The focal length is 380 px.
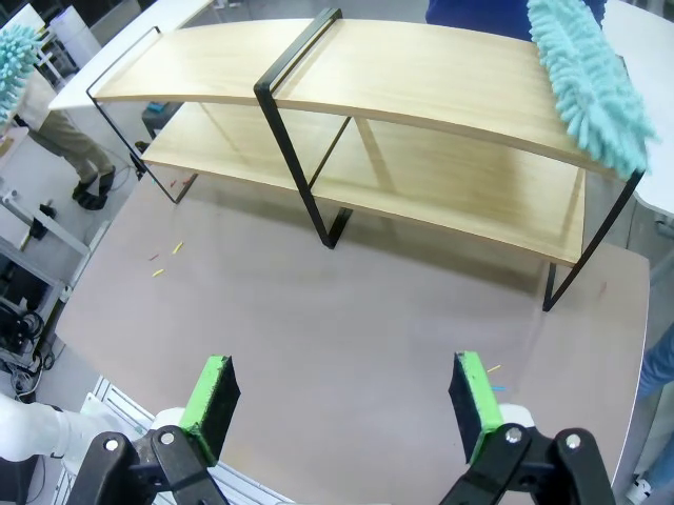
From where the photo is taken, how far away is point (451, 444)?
49.6 cm

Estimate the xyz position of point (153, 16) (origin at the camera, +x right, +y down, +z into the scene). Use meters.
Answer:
(-1.023, -1.349, 1.609)

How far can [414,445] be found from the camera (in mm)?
507

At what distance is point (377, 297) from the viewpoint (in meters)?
0.629

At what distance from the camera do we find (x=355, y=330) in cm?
61.1

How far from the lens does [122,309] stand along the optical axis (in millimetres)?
727

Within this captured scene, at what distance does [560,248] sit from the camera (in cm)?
43.0

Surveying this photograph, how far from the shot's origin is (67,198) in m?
2.406

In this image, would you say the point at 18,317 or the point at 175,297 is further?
the point at 18,317

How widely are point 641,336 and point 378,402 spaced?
46.8 cm

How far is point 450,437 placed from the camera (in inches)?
19.73

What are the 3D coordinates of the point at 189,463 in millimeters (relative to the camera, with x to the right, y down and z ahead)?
(-37, 50, 79)

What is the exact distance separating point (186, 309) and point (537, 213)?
2.070 ft

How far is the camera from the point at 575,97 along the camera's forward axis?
0.285 meters

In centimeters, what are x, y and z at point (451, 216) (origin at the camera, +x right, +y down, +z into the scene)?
(15.1, -5.8, 48.6)

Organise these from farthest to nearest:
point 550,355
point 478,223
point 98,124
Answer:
1. point 98,124
2. point 550,355
3. point 478,223

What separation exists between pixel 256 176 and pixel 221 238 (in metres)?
0.213

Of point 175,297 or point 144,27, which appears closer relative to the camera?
point 175,297

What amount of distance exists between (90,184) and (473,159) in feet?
8.939

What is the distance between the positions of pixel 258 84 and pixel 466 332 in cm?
46.6

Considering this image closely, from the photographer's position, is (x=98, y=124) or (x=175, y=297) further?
(x=98, y=124)

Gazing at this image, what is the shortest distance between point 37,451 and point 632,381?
1.091 m

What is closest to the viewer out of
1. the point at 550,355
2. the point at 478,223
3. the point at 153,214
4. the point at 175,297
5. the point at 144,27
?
the point at 478,223
